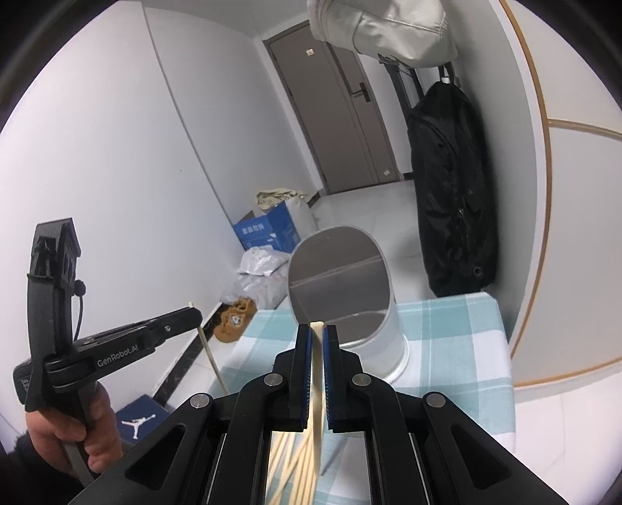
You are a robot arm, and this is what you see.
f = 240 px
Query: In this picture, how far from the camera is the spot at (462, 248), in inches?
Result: It's roughly 15 in from the lens.
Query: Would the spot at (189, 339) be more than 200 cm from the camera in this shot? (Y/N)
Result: N
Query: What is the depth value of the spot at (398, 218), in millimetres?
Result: 1562 mm or so.
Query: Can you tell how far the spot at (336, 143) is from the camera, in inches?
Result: It's about 88 in away.
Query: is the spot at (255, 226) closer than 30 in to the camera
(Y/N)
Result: N
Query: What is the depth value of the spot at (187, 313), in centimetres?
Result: Looks like 18 cm.
